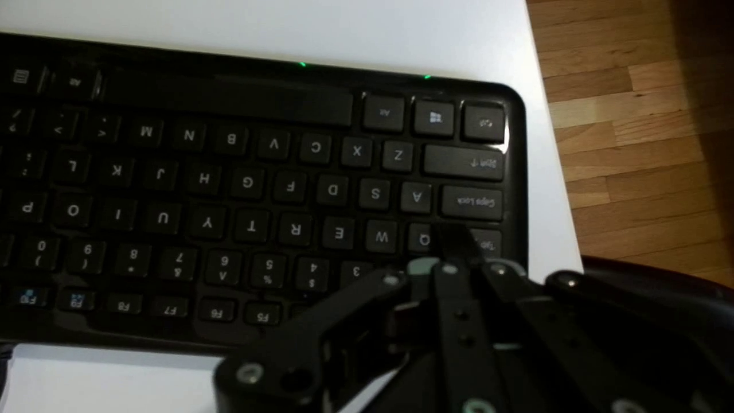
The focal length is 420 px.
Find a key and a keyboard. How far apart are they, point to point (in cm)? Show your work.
Key: pixel (85, 258), depth ≈ 17.7 cm
Keyboard: pixel (222, 179), depth ≈ 18.8 cm
Offset in the image plane ≈ 6.4 cm
Depth offset = 18.8 - 17.7 = 1.1 cm
Straight-line distance = sqrt(offset in the image plane^2 + depth offset^2) = sqrt(6.4^2 + 1.1^2) = 6.5 cm
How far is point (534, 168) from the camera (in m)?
0.214
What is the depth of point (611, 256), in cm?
93.8
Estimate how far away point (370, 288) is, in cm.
11.5
